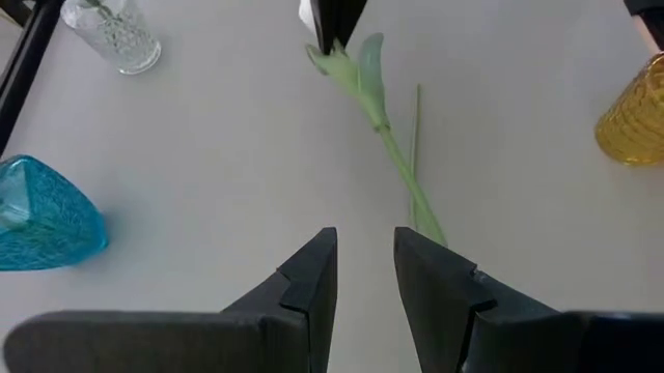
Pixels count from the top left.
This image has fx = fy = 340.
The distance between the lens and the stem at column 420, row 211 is 11.7 in.
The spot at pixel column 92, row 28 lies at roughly 13.5 in from the camera.
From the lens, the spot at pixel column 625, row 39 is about 13.7 in away.
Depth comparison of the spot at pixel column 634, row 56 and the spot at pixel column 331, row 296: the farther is the spot at pixel column 634, row 56.
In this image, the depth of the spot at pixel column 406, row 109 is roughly 13.4 in.
